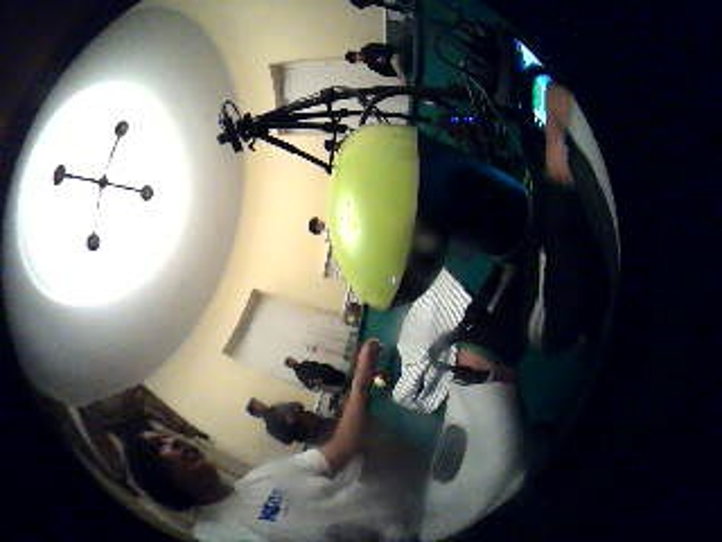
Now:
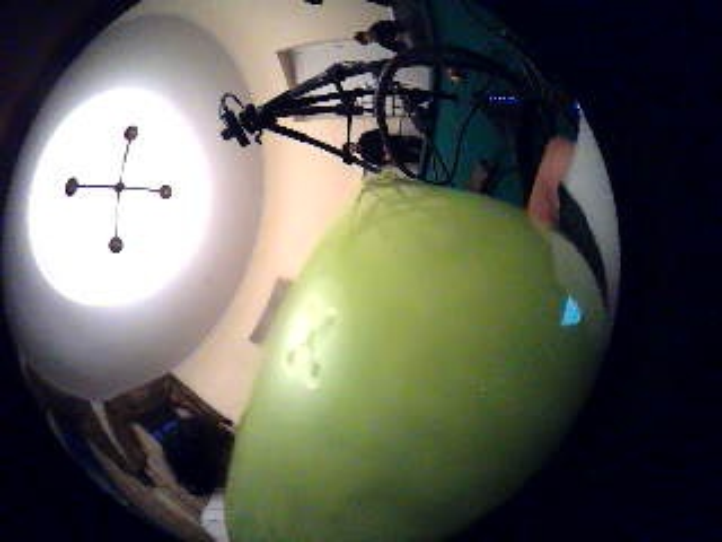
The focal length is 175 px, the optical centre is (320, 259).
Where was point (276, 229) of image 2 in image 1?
[253, 235]
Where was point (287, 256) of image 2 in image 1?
[263, 263]
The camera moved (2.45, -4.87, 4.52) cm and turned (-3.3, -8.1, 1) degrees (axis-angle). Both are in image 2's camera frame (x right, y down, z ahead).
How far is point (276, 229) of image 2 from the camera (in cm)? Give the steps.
Match in image 1: (253, 235)
Lens distortion: small
Corrected for the turn = (253, 235) rotated by (3.3, 8.1, -1) degrees = (279, 227)
Shift in x = 279 - 276 = 3 px, too small to triangulate
Estimated depth ≈ 411.2 cm
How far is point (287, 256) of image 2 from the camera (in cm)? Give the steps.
Match in image 1: (263, 263)
Lens distortion: small
Corrected for the turn = (263, 263) rotated by (3.3, 8.1, -1) degrees = (289, 254)
Shift in x = 289 - 287 = 2 px, too small to triangulate
Estimated depth ≈ 422.0 cm
